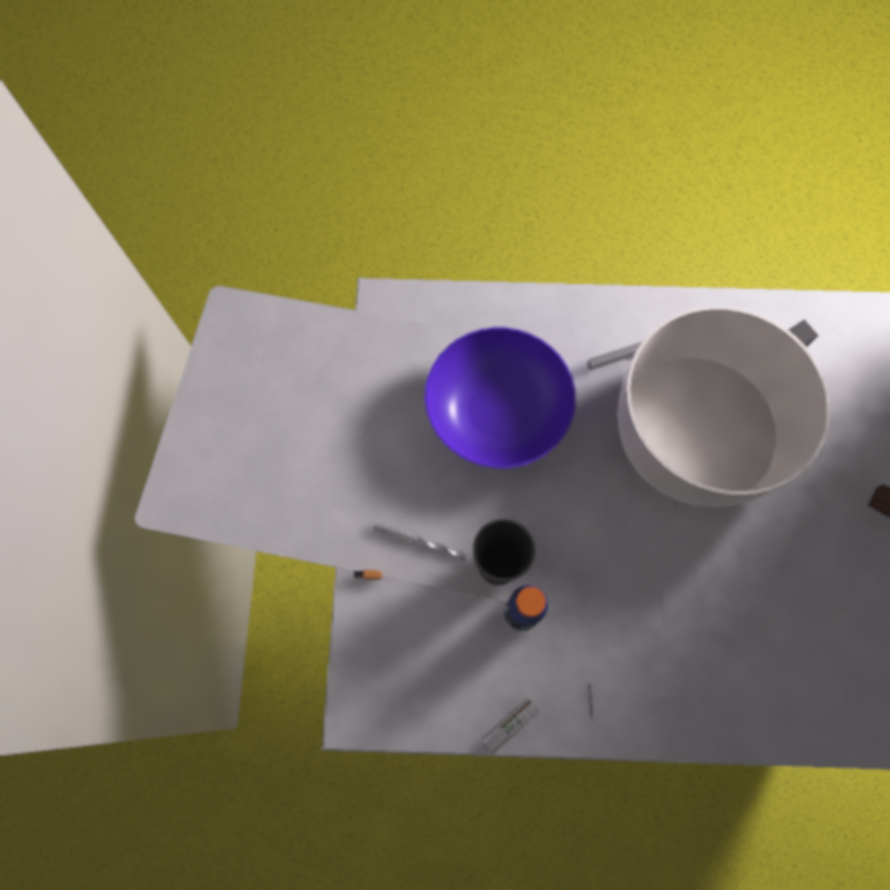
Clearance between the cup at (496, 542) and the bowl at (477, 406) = 78 mm
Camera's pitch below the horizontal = 72°
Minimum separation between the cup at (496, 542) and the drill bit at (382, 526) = 15 mm
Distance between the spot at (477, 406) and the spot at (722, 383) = 322 mm
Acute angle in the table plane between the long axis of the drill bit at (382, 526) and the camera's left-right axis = 19°
